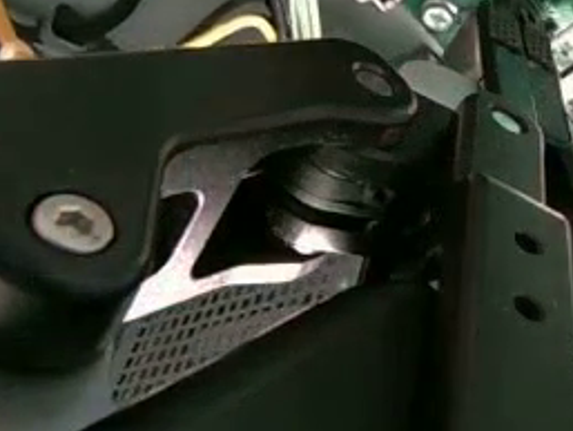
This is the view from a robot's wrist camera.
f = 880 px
### Which one is less deep in the scene, the spot at <313, 173> or the spot at <12, 246>?
the spot at <12, 246>

### What's the depth to the spot at <261, 103>? Give it in centimetres.
10.2 cm

### Give the depth of the spot at <476, 65> relative to the camera. Give it in centimetres.
14.4 cm

### Which object has the greater depth, the spot at <571, 152> or the spot at <270, 371>?
the spot at <571, 152>

